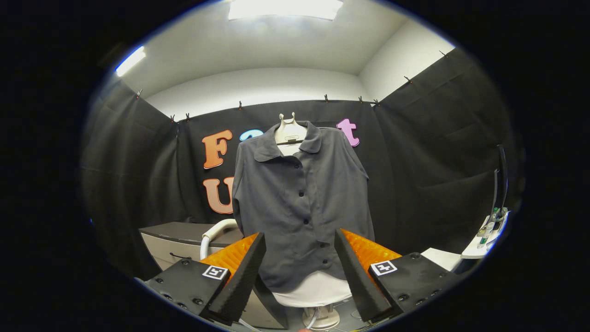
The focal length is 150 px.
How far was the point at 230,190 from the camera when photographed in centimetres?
123.6

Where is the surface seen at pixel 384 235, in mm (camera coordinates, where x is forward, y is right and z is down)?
(1157, 829, 703)

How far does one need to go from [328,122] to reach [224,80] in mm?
1847

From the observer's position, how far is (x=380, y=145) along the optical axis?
1335mm

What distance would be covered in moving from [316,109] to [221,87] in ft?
4.907

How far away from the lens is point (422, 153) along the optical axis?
0.984 m

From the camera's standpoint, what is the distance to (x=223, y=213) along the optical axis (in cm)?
122.2

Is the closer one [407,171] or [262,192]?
[262,192]

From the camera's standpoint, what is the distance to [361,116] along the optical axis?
1454 mm

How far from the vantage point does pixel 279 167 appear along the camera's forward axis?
1.772ft

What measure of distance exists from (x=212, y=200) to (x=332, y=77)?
108.34 inches

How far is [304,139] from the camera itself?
0.585 metres

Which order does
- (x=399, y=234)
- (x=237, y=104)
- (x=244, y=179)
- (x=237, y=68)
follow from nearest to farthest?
1. (x=244, y=179)
2. (x=399, y=234)
3. (x=237, y=104)
4. (x=237, y=68)

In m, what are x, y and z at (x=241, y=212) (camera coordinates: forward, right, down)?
(0.451, -0.184, 0.150)

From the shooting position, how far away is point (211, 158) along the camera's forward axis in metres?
1.277

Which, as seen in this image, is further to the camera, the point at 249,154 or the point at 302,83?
the point at 302,83

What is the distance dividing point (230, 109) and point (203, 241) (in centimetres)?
150.7

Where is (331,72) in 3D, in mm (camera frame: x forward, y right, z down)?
(2125, 605, -2093)

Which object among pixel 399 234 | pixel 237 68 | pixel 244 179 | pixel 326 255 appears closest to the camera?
pixel 326 255

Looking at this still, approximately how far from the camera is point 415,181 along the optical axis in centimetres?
105.2

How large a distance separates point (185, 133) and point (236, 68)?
64.24 inches

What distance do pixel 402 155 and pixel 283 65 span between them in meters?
2.432

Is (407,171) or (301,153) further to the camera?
(407,171)
